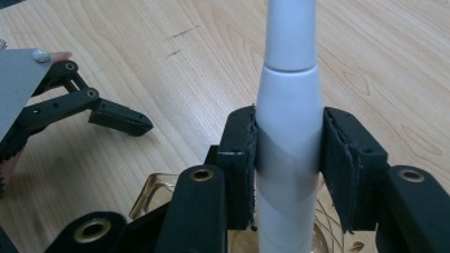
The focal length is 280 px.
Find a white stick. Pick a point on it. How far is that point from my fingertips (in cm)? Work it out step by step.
Where the fingertips would meet: at (286, 133), depth ≈ 11.2 cm
White stick: at (289, 114), depth ≈ 8.8 cm
Forward = object depth − fingertip depth = 8.8 − 11.2 = -2.4 cm
Right of the fingertips ≈ -0.1 cm
Down from the fingertips ≈ -0.8 cm
Total distance = √(forward² + right² + down²) = √((-2.4)² + (-0.1)² + (-0.8)²) = 2.5 cm
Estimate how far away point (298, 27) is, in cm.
8.1
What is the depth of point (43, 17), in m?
0.294
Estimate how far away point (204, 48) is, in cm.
27.4
